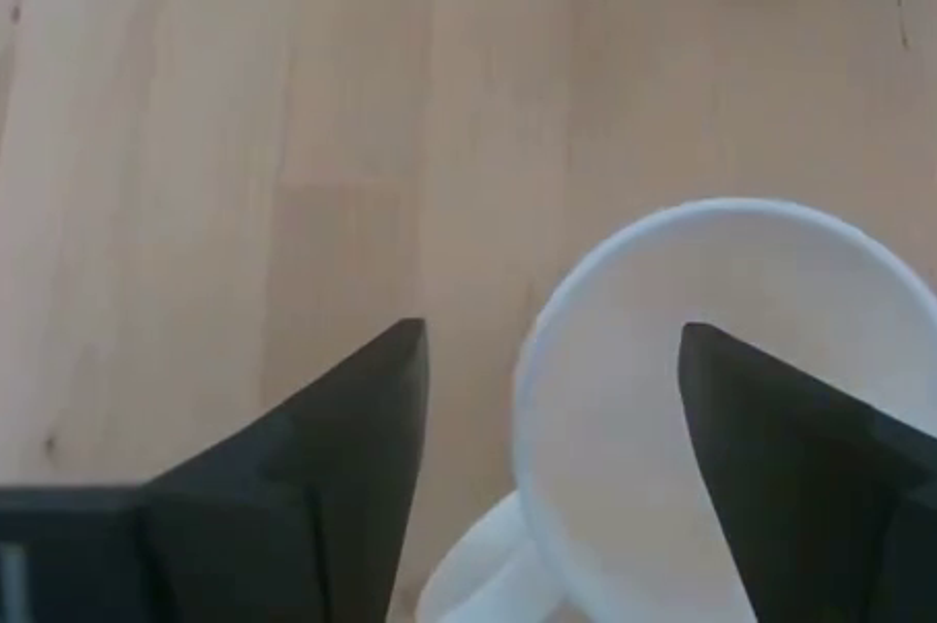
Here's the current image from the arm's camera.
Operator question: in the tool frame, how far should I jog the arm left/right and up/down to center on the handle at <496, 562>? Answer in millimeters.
12 millimeters left, 101 millimeters down
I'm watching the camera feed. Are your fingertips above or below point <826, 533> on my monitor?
above
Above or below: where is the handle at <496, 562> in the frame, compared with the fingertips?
below
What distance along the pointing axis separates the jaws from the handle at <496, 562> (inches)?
approx. 2 inches
